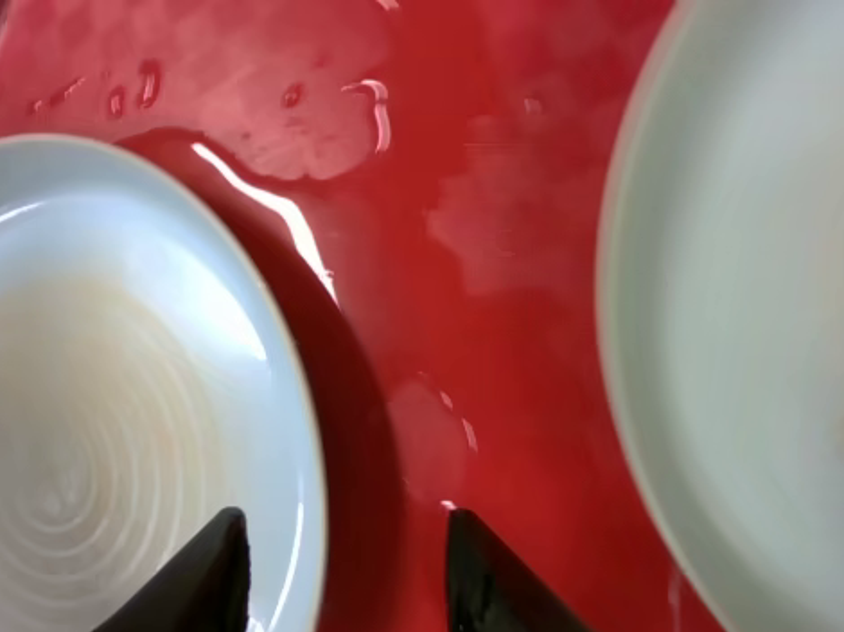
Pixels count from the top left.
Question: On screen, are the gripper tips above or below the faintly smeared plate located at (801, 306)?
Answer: In the image, the gripper tips are below the faintly smeared plate located at (801, 306).

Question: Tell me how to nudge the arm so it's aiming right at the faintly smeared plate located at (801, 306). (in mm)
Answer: Move 89 millimeters to the right and 27 millimeters up to align with the faintly smeared plate located at (801, 306).

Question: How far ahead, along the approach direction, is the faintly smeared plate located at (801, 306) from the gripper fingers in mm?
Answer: About 33 millimeters, forward only.

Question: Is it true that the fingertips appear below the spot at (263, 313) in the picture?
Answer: Yes.

